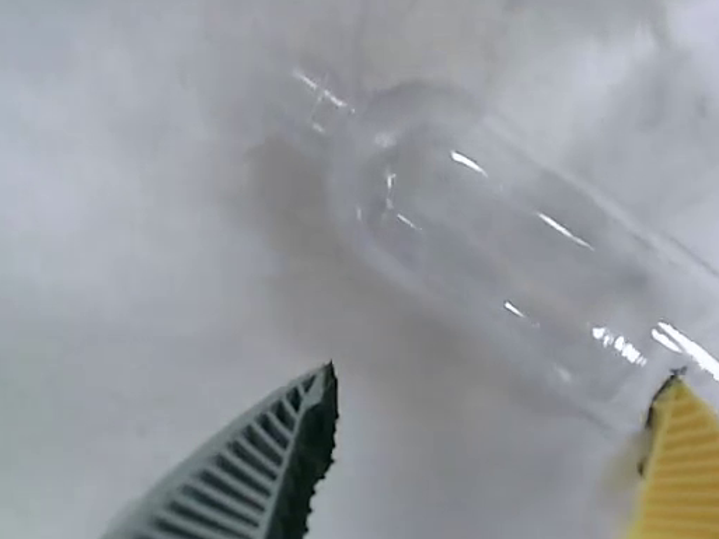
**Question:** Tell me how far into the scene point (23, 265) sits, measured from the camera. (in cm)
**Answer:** 15.5 cm, roughly.

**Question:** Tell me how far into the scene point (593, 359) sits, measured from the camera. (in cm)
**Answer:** 16.3 cm, roughly.

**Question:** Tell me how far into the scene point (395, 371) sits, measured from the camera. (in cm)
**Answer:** 16.0 cm, roughly.

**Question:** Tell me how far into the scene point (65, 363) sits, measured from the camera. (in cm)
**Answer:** 15.8 cm, roughly.

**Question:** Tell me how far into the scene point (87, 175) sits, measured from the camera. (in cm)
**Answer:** 15.2 cm, roughly.

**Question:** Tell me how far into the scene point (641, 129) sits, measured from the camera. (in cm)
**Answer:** 15.8 cm, roughly.

